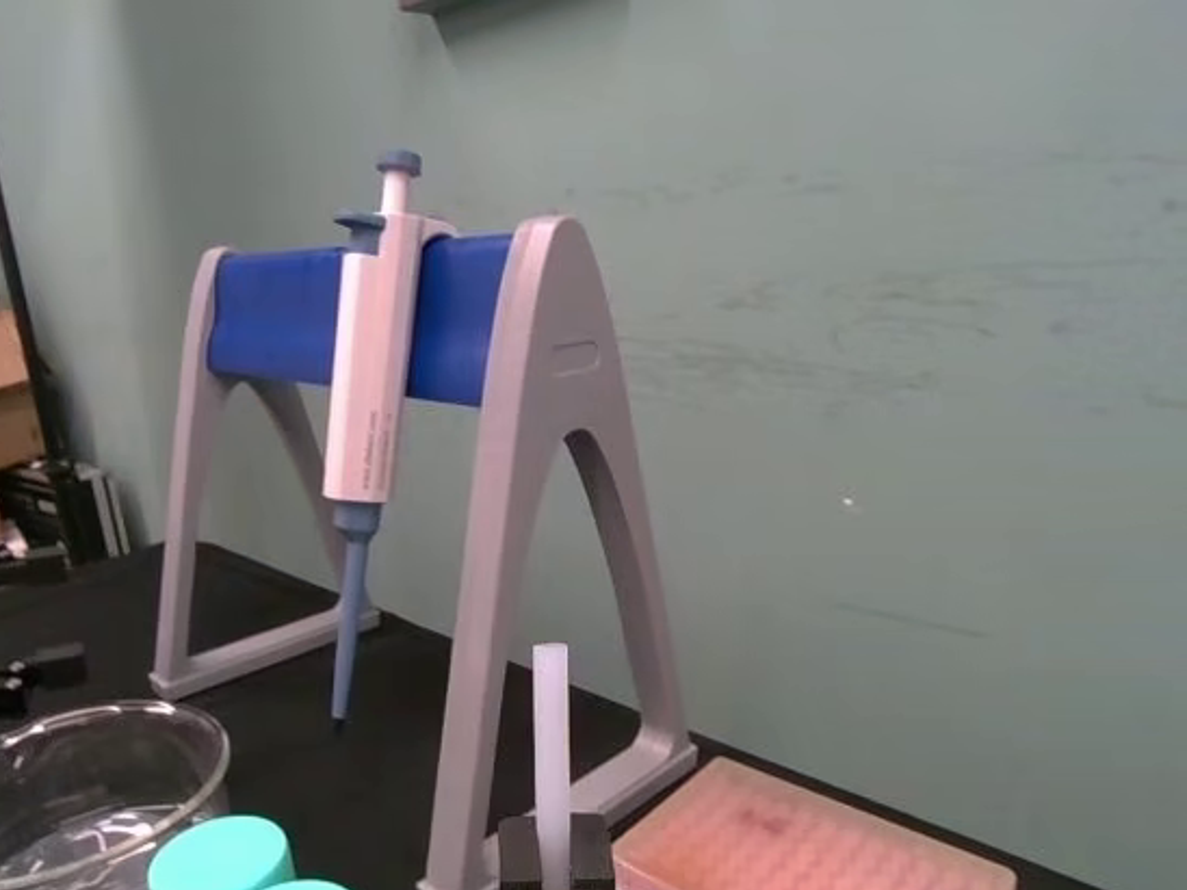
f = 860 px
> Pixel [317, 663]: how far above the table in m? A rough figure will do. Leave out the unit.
0.00
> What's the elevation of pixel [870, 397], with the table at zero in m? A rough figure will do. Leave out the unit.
0.14
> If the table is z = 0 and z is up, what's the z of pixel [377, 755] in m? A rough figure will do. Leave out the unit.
0.00
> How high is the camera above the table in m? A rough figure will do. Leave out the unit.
0.26
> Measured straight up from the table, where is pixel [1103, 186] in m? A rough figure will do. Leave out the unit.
0.28
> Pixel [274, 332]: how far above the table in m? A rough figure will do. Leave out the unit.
0.23
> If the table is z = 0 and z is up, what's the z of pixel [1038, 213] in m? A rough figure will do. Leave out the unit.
0.27
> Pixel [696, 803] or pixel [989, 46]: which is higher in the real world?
pixel [989, 46]
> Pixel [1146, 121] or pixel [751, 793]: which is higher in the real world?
pixel [1146, 121]
